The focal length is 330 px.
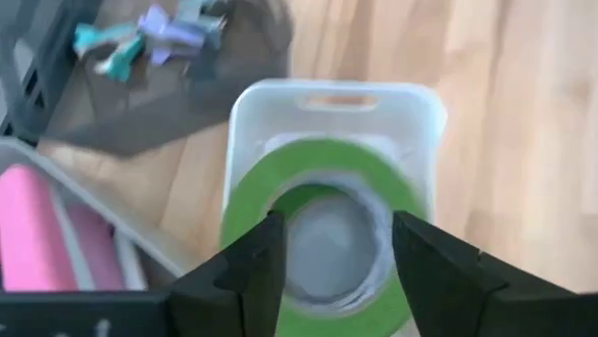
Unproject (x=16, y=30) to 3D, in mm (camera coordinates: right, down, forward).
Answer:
(-210, -103, 253)

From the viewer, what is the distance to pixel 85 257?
0.195 metres

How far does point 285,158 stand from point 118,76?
194mm

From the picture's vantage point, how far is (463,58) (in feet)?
1.009

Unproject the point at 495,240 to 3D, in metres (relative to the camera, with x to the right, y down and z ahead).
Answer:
(0.164, 0.060, 0.268)

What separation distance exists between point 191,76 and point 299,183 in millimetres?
130

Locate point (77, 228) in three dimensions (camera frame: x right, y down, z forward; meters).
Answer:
(-0.137, 0.037, 0.208)

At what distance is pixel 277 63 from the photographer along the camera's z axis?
0.773 ft

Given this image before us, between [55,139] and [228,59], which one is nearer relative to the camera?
[55,139]

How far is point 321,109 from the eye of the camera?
246 mm

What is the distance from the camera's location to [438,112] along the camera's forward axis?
210 mm

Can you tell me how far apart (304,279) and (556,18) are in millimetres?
346

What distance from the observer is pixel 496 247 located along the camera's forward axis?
26.7cm

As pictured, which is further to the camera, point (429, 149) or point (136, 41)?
point (136, 41)

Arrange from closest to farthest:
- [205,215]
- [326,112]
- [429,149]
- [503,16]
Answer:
[429,149]
[326,112]
[205,215]
[503,16]

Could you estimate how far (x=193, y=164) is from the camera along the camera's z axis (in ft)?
0.959

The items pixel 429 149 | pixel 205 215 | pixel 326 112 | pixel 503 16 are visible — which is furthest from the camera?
pixel 503 16

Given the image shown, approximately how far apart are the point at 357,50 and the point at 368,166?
0.153 meters

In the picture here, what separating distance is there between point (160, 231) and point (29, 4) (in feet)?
0.659

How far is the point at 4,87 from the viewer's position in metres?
0.230

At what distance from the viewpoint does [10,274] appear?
178 mm

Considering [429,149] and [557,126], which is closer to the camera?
[429,149]

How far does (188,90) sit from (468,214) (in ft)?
0.797
